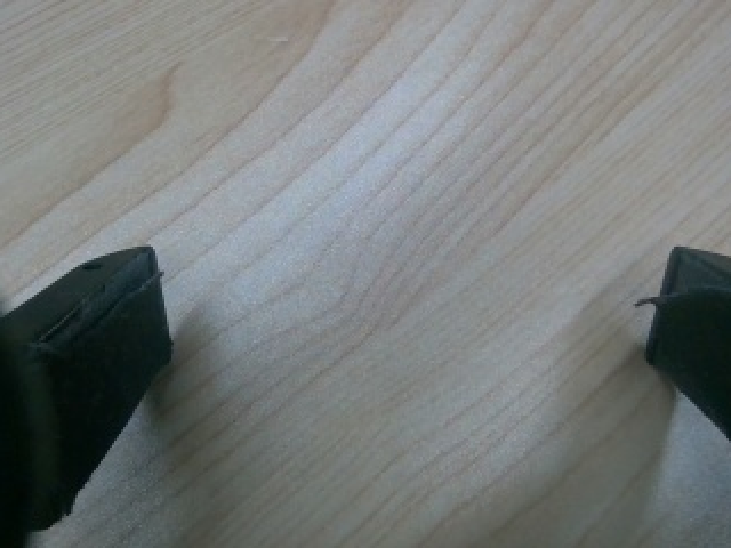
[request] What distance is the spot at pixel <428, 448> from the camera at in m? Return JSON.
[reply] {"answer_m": 0.089}
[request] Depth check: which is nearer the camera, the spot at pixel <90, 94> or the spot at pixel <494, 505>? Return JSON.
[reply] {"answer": "spot at pixel <494, 505>"}
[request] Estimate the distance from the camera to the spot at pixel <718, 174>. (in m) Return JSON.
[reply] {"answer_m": 0.112}
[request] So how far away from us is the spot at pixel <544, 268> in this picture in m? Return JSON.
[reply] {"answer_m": 0.103}
